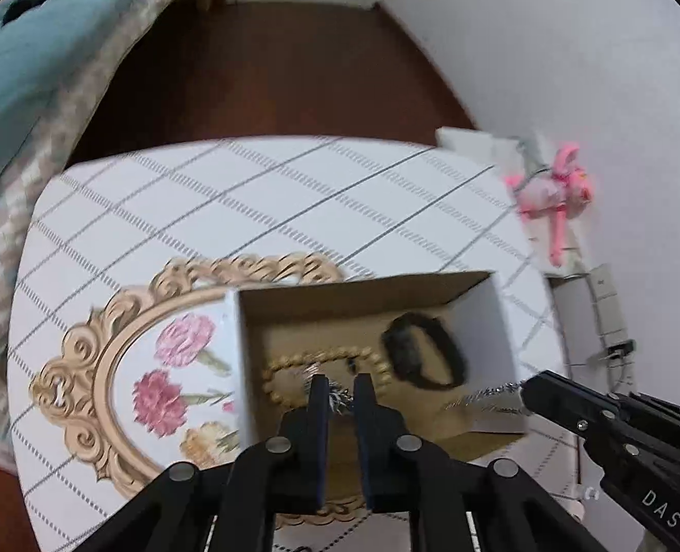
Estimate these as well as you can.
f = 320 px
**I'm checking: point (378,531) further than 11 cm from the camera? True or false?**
True.

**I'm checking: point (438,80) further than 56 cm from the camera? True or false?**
True.

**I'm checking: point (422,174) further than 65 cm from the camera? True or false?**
False.

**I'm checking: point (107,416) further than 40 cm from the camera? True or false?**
False.

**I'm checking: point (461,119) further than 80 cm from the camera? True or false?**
True.

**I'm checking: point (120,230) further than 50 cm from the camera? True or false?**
False.

